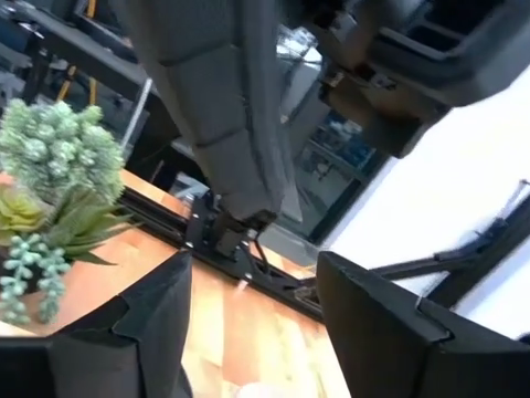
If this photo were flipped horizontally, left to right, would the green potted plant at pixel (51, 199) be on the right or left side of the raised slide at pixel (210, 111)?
right
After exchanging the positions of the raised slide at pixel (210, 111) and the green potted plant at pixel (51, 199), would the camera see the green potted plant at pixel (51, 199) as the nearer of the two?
yes
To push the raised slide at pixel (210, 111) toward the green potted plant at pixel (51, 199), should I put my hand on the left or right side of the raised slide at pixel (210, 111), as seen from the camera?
right
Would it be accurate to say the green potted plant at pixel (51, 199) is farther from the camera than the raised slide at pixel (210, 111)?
yes
